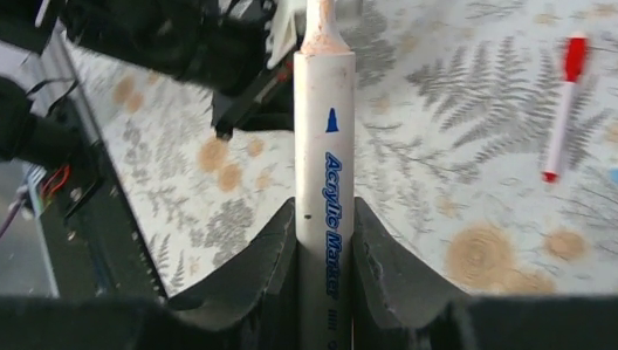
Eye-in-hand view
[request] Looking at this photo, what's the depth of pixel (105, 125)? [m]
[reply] 0.654m
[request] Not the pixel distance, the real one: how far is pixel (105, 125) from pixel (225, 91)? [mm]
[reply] 356mm
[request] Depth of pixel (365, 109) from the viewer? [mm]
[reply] 436mm
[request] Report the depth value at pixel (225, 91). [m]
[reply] 0.360m
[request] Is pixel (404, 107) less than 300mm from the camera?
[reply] no
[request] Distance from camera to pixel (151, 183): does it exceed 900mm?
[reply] no
